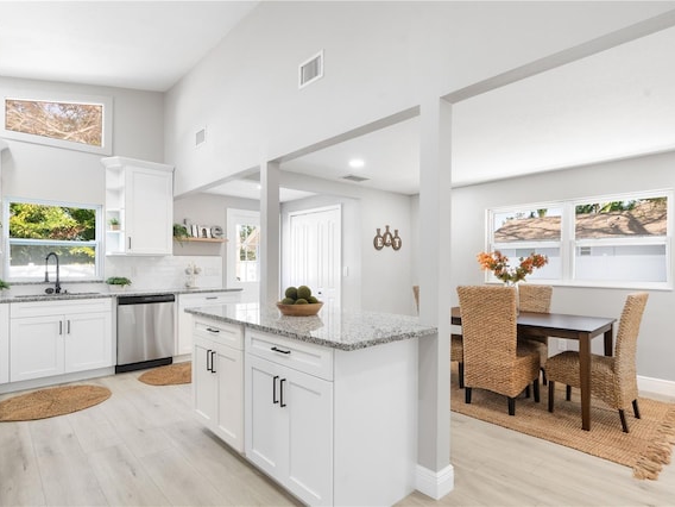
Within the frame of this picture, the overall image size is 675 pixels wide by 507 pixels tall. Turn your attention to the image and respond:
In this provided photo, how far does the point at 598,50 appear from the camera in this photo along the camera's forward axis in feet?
5.51

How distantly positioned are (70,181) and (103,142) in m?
0.64

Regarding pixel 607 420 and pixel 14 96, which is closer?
pixel 607 420

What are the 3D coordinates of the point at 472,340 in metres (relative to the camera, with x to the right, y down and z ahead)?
(1.16, 0.75, 3.43)

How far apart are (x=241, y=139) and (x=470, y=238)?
3365 mm

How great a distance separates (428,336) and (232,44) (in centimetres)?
357

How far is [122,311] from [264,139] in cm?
259

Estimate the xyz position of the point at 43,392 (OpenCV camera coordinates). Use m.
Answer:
(-2.83, 1.34, 4.04)

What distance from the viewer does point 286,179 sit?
16.4 feet

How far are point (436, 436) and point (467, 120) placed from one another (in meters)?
2.38

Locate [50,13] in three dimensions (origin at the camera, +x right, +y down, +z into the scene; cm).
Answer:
(-252, -211, 370)

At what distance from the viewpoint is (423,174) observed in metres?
2.24

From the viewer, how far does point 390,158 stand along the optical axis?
14.3ft

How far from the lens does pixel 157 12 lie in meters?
3.77

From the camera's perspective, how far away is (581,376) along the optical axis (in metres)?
2.99

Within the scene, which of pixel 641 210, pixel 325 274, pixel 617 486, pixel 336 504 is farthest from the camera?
pixel 325 274

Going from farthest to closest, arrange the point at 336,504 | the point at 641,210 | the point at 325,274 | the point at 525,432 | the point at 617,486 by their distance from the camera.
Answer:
the point at 325,274
the point at 641,210
the point at 525,432
the point at 617,486
the point at 336,504

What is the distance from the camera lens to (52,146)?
4826 mm

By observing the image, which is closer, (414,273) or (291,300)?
(291,300)

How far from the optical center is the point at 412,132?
3.50 meters

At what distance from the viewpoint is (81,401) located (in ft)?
12.2

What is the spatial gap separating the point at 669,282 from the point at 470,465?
297cm

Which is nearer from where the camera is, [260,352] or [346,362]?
[346,362]
